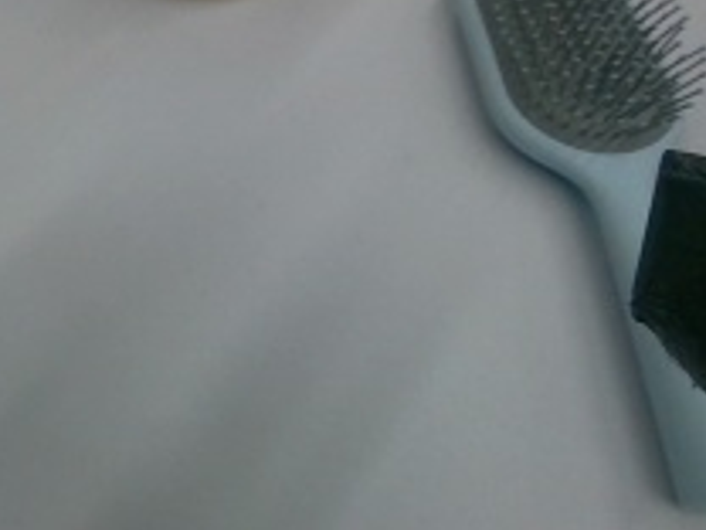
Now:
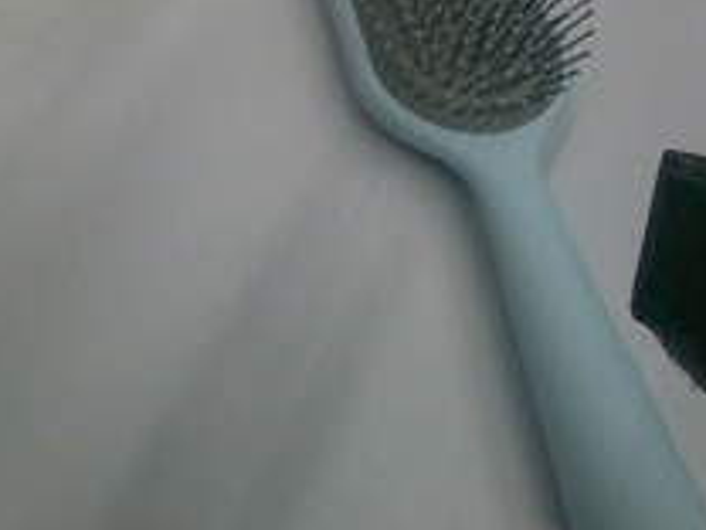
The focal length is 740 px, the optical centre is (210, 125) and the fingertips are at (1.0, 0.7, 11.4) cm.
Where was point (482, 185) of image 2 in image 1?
[600, 197]
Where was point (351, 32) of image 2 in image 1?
[487, 64]
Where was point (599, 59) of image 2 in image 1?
out of view
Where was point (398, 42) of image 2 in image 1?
[531, 72]
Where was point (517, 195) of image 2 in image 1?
[632, 207]
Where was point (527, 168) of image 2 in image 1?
[643, 184]
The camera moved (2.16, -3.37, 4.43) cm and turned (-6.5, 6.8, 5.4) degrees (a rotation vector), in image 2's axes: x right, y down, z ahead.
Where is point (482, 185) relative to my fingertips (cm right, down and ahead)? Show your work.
In image 1: (600, 197)
Lens distortion: small
Without the rotation = (600, 197) rotated by (6.5, -6.8, -5.4) degrees = (494, 80)
Disparity in y = 80 - 185 = -105 px
Pixels from centre = 80 - 125 = -45 px
Depth = (focal length * move down - pixels from centre * move ahead) / disparity = (740 * (-3.37) - (-45) * 4.43) / (-105) = (-2493.8 - (-199.35)) / (-105) = -2294.45 / (-105) = 21.9 cm
Right of the camera = (x - centre x) * depth / focal length = (482 - 210) * 21.9 / 740 = 8.0 cm
Down from the camera = (y - centre y) * depth / focal length = (185 - 125) * 21.9 / 740 = 1.8 cm
From the fingertips = (right, down, depth) - fingertips = (8.0, 1.8, 21.9) - (1.0, 0.7, 11.4) = (7.0, 1.1, 10.5) cm
Would closing now pinch that exact spot? no
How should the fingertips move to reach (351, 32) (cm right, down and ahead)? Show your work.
In image 1: (487, 64)
Lens distortion: small
Without the rotation = (487, 64) rotated by (6.5, -6.8, -5.4) degrees = (384, -39)
Disparity in y = -39 - 32 = -71 px
Pixels from centre = -39 - 125 = -164 px
Depth = (focal length * move down - pixels from centre * move ahead) / disparity = (740 * (-3.37) - (-164) * 4.43) / (-71) = (-2493.8 - (-726.52)) / (-71) = -1767.28 / (-71) = 24.9 cm
Right of the camera = (x - centre x) * depth / focal length = (351 - 210) * 24.9 / 740 = 4.7 cm
Down from the camera = (y - centre y) * depth / focal length = (32 - 125) * 24.9 / 740 = -3.1 cm
From the fingertips = (right, down, depth) - fingertips = (4.7, -3.1, 24.9) - (1.0, 0.7, 11.4) = (3.7, -3.8, 13.5) cm
Would closing now pinch that exact spot? no
